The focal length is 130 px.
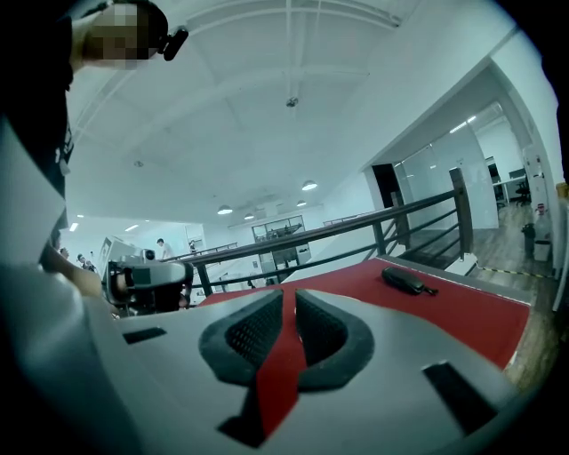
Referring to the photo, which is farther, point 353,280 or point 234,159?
point 234,159

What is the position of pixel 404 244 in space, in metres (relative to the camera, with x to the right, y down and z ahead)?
(2.639, 0.471, 2.368)

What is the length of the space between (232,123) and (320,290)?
3547mm

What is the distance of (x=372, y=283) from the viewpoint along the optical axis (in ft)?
1.63

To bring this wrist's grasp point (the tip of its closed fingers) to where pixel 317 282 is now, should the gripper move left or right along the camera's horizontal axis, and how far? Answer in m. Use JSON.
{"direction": "right", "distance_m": 0.190}

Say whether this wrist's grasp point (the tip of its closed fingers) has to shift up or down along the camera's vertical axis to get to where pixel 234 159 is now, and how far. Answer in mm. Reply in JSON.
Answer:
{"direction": "up", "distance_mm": 2012}

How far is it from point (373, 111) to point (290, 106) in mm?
1780

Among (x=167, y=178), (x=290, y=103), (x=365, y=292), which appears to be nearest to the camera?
(x=365, y=292)

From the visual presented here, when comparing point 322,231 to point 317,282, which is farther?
point 322,231

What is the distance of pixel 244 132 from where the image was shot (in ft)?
9.54

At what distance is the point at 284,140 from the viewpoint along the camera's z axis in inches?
138.94

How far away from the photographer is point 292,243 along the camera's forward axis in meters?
0.91

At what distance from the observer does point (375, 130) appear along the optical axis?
84.68 inches

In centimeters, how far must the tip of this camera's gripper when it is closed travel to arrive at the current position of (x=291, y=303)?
52.5

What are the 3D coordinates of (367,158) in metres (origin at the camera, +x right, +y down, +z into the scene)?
(2.039, -1.606, 2.803)

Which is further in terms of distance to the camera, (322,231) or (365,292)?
(322,231)

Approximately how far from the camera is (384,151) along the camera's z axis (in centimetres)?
230.6

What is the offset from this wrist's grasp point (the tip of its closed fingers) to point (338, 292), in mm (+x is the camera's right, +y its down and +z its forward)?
(242, 252, 421)

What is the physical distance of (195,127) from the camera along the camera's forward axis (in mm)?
2264

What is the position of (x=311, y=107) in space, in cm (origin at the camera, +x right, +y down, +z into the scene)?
(63.4, -275.6, 256.4)

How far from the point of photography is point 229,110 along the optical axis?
219.5cm

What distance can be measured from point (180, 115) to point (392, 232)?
5.03 metres

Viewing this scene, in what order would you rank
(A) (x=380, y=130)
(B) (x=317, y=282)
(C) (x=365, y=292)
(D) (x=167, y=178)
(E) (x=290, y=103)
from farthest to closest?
(D) (x=167, y=178), (A) (x=380, y=130), (E) (x=290, y=103), (B) (x=317, y=282), (C) (x=365, y=292)

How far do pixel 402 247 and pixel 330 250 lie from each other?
180.1cm

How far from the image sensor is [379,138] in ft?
7.11

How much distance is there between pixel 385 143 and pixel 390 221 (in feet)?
5.33

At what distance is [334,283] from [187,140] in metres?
3.96
